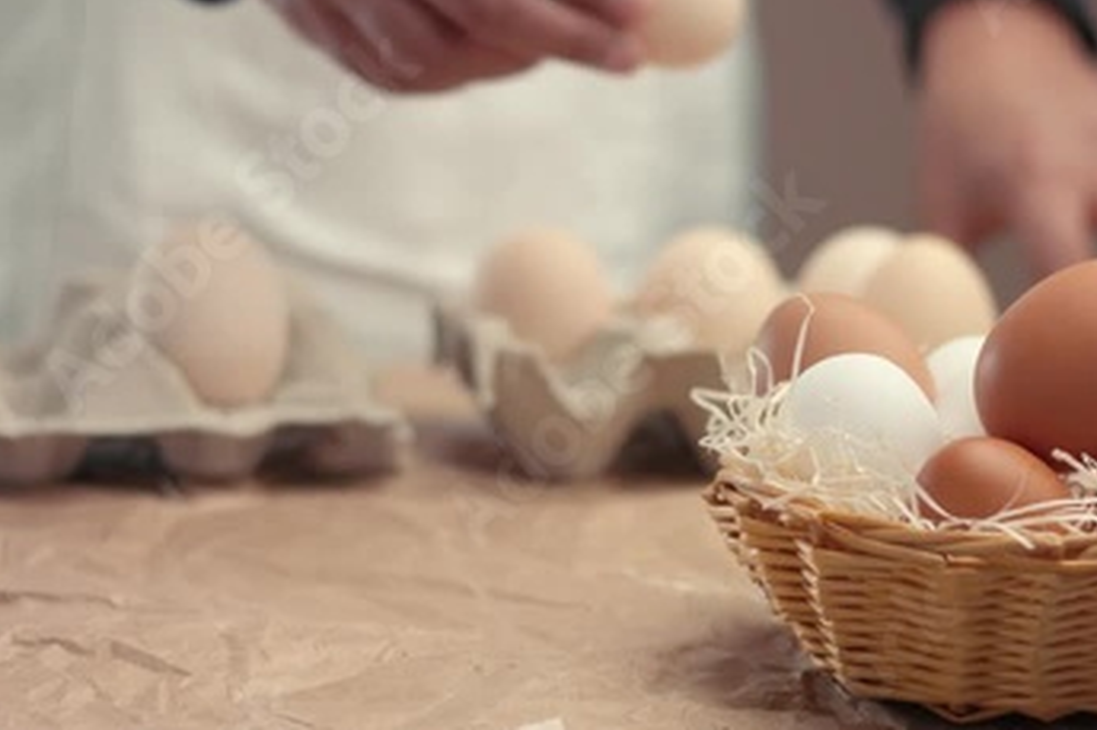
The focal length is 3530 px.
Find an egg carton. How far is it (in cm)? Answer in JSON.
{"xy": [585, 393], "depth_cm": 110.9}
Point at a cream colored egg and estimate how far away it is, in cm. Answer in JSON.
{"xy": [215, 310], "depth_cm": 110.4}
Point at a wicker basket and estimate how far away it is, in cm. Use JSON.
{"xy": [1047, 604], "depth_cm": 83.7}
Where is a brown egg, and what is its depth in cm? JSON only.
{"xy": [1082, 358], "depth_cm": 86.2}
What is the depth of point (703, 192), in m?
1.485
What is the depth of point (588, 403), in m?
1.104
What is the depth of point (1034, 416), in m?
0.865
